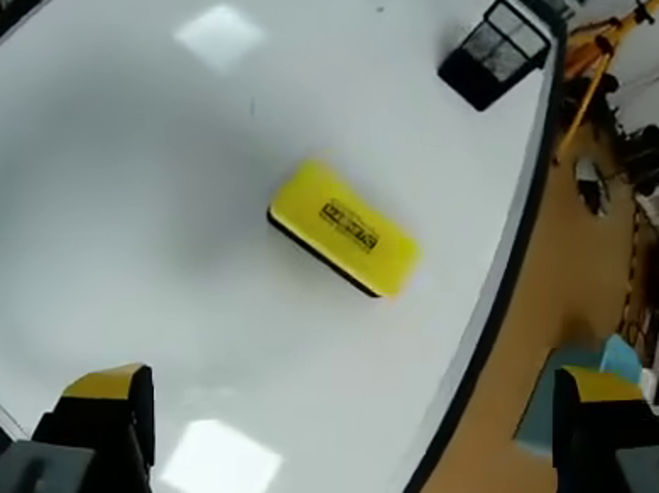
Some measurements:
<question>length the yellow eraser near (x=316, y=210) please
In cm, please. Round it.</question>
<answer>Approx. 11 centimetres.</answer>
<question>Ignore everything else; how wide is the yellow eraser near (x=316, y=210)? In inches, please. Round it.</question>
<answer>Approx. 2 inches.</answer>
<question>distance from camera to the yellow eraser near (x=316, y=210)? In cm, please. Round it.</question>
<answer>Approx. 25 centimetres.</answer>
